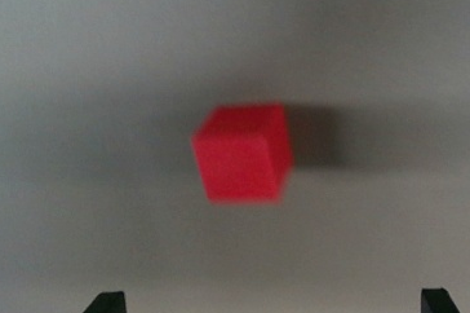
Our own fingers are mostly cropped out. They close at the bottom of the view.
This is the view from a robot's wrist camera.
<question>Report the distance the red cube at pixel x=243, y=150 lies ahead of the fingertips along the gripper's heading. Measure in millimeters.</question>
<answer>Roughly 67 mm ahead of the tips.</answer>
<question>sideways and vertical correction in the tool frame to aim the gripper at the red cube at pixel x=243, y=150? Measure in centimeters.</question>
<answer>The gripper should go 1.8 cm to the left and 3.7 cm up.</answer>
